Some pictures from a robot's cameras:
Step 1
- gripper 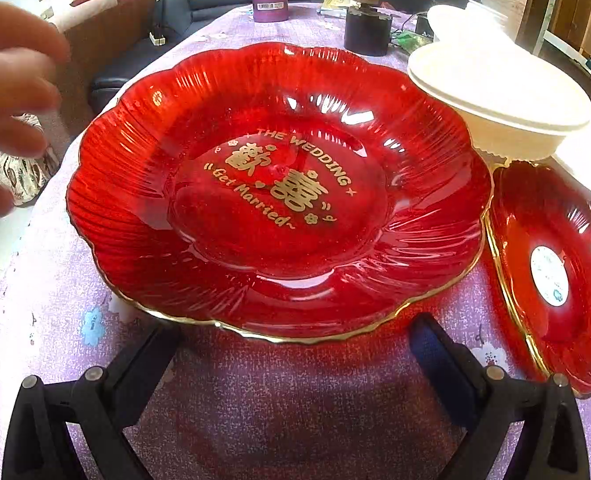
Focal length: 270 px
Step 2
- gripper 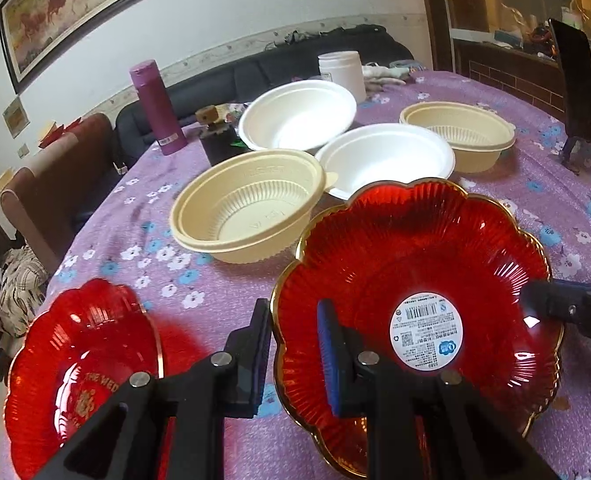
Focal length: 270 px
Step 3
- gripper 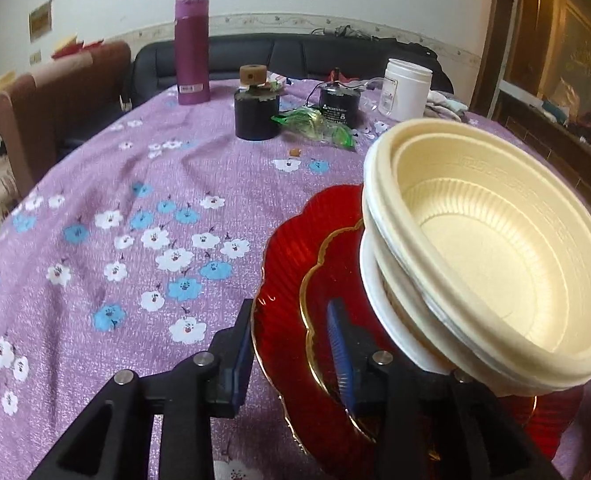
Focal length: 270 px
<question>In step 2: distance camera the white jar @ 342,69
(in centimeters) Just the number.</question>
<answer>43</answer>
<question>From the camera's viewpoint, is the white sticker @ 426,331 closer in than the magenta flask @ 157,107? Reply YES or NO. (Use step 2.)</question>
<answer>YES</answer>
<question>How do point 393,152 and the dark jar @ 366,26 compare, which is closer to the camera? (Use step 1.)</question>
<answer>point 393,152</answer>
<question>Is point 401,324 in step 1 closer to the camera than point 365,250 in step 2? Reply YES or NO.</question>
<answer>YES</answer>
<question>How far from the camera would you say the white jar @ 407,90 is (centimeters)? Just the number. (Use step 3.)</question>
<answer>38</answer>
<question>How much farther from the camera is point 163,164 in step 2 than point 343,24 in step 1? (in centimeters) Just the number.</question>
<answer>15</answer>
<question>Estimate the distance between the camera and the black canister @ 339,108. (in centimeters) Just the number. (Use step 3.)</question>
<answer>34</answer>
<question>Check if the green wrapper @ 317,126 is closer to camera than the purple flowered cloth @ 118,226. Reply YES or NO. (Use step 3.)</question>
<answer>NO</answer>
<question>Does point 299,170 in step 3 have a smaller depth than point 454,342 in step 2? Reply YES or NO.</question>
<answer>NO</answer>
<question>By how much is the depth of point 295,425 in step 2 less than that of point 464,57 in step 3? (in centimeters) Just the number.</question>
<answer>111</answer>
